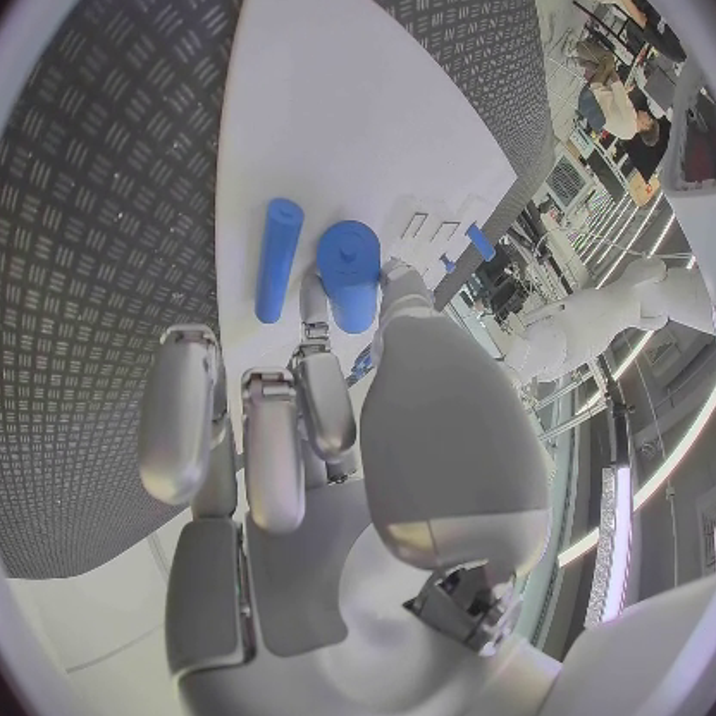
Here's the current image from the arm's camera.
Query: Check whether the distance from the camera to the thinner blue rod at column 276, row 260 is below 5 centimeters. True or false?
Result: False
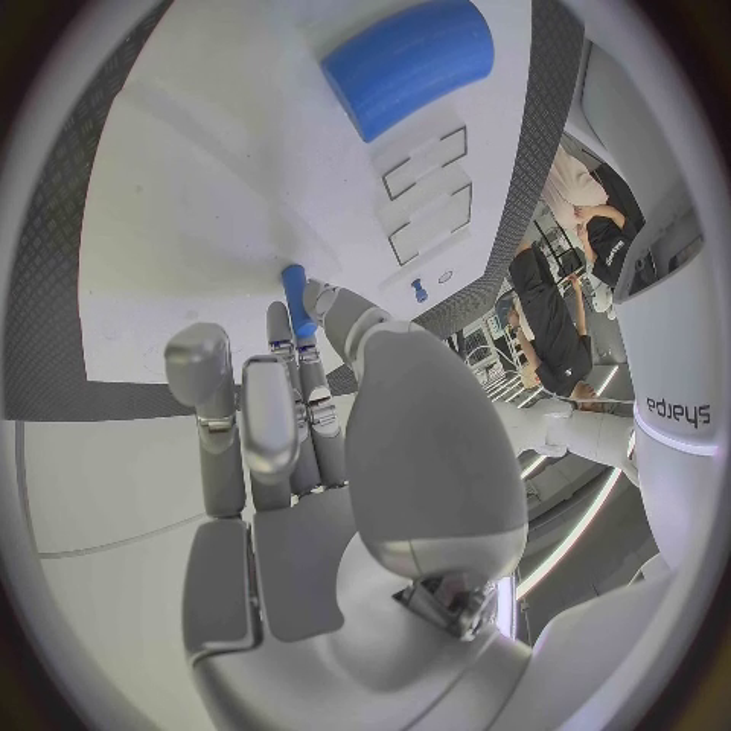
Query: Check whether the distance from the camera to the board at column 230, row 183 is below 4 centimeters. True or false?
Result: False
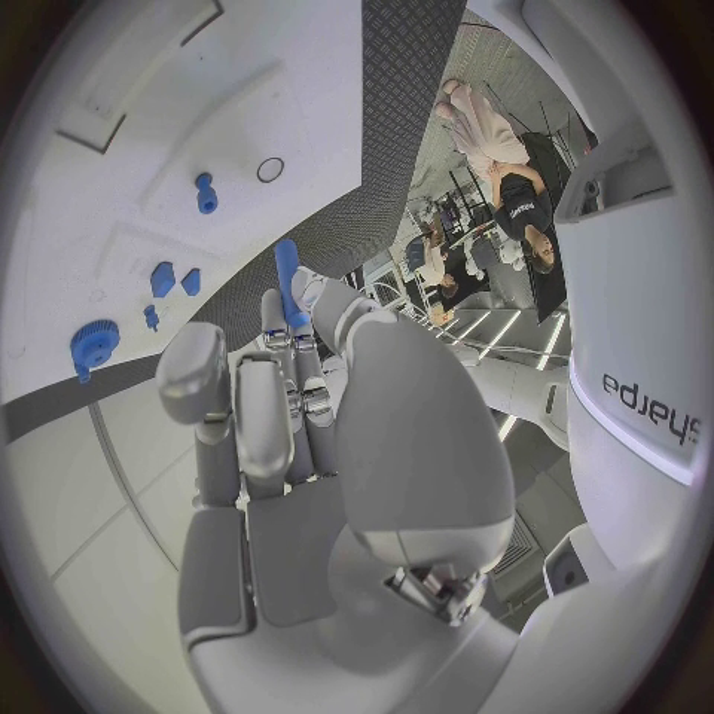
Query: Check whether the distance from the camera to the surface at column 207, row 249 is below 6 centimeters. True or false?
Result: False
